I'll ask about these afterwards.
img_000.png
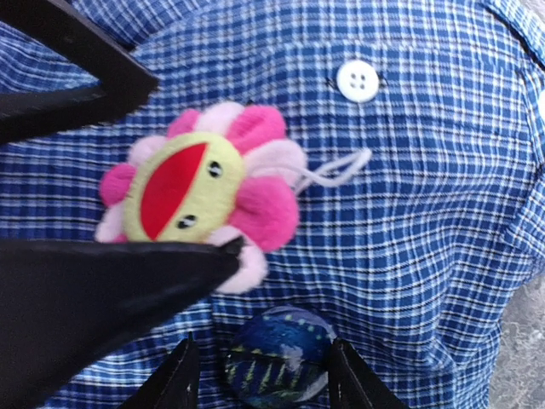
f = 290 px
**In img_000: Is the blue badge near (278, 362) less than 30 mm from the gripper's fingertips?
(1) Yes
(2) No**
1

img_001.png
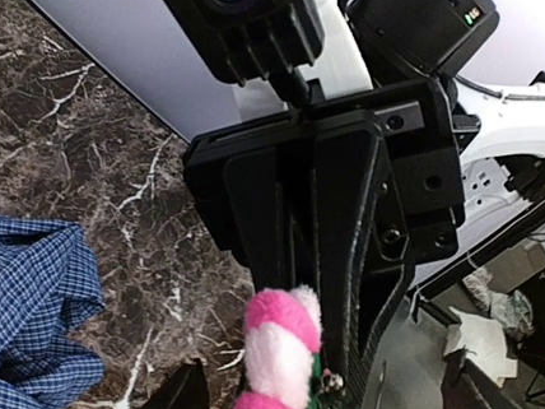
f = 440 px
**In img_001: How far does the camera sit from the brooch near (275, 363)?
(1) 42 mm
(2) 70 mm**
2

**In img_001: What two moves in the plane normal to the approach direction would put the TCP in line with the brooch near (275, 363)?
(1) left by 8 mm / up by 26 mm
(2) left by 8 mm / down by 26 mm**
1

